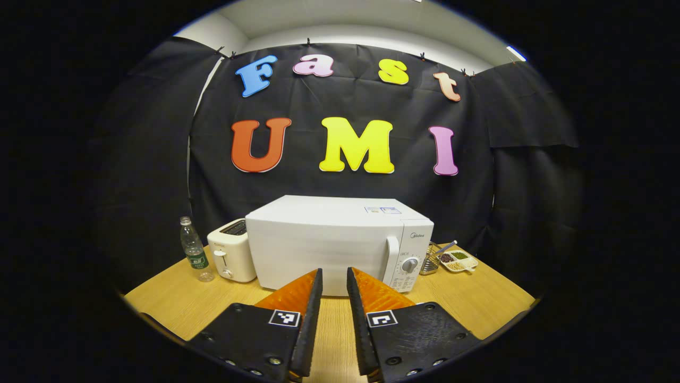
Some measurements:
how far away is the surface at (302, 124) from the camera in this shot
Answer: about 69.4 cm
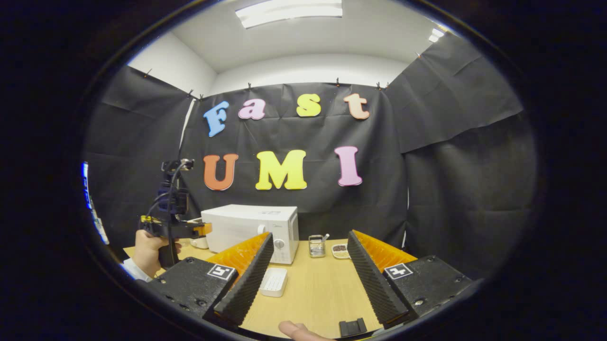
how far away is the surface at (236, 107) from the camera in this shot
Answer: about 111.2 cm
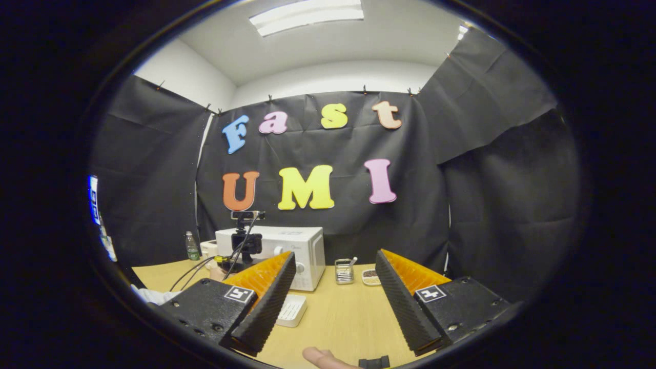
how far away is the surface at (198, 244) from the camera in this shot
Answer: about 84.3 cm
